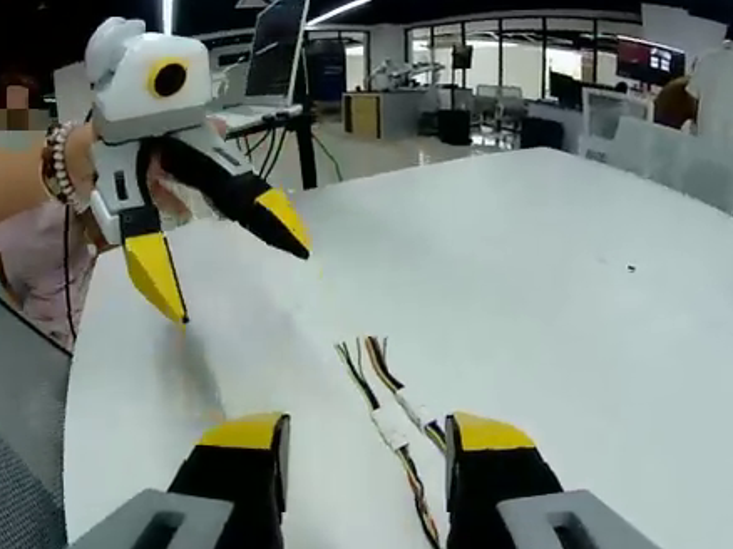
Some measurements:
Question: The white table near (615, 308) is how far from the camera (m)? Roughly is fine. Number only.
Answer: 0.29

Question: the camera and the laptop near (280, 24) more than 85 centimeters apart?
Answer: No

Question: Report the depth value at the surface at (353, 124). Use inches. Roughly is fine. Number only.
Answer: 194

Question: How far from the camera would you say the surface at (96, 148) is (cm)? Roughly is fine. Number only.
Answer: 16

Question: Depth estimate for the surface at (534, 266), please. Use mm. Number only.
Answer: 368

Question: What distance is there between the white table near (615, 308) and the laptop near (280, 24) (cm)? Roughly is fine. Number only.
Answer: 72

